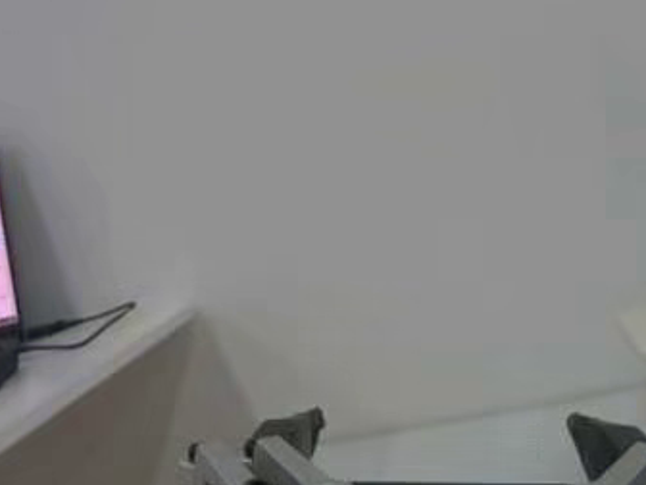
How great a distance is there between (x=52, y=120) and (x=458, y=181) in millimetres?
487

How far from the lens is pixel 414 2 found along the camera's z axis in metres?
0.675

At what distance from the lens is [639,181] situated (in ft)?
2.091

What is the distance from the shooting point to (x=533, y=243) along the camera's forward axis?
679 mm

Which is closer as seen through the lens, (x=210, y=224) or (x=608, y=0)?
(x=608, y=0)

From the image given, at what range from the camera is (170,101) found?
0.768 metres

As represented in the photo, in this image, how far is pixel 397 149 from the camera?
0.705 meters

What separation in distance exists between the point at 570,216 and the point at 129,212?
518 millimetres

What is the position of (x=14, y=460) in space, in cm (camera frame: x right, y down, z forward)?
(-41.3, 29.7, 91.7)

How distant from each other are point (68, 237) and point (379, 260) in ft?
1.278

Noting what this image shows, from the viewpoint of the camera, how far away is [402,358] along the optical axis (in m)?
0.744

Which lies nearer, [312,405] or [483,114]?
[483,114]

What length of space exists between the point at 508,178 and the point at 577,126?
91mm

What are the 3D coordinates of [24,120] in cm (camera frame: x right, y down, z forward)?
(-35.1, -14.4, 82.2)

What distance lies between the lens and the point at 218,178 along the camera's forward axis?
30.24 inches

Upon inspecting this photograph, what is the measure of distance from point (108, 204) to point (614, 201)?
0.591 meters

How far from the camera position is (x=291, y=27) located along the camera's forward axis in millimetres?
716

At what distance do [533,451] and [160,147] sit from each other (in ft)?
1.776

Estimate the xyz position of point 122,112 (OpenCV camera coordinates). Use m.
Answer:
(-0.229, -0.150, 0.786)

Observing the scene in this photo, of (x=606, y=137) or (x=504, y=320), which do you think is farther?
(x=504, y=320)

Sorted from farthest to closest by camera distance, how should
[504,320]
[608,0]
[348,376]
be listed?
[348,376] → [504,320] → [608,0]

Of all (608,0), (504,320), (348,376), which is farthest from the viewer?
(348,376)

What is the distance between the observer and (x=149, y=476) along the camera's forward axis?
2.857 feet
